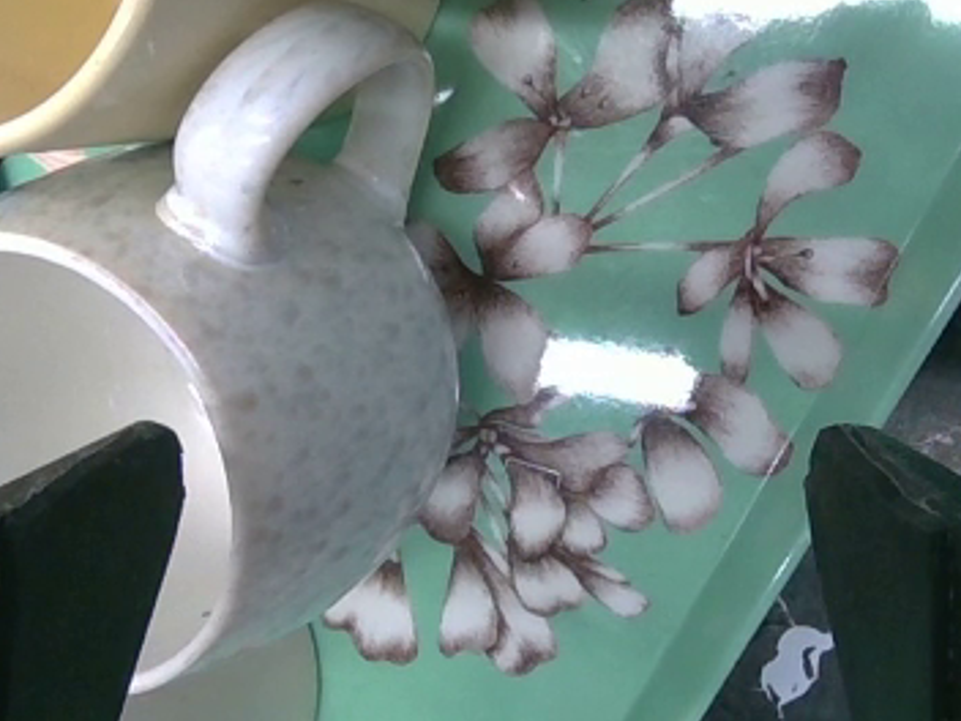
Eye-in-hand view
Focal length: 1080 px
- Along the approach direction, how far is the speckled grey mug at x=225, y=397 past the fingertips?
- Roughly 8 millimetres.
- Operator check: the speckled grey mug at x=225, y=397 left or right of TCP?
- Left.
